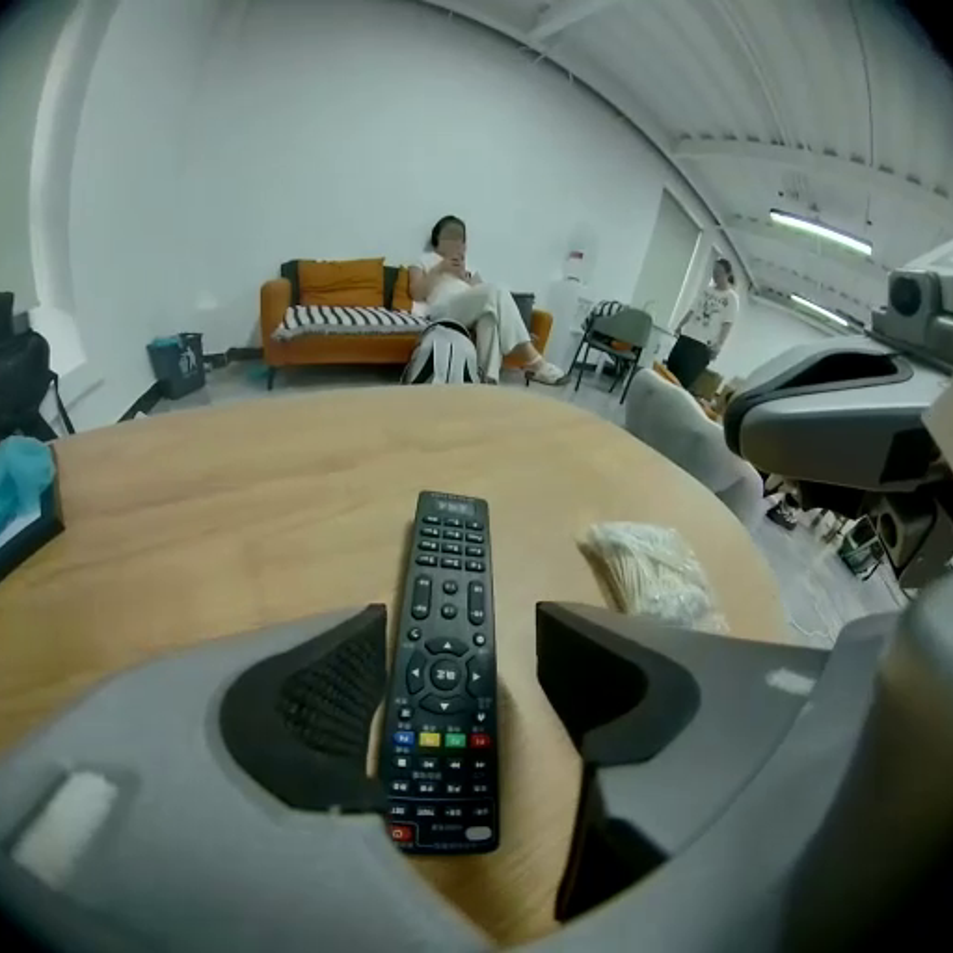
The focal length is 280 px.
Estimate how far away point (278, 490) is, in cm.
18.3
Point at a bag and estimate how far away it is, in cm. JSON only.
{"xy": [445, 352], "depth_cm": 118.8}
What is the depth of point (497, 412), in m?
0.36
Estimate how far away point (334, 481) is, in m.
0.20
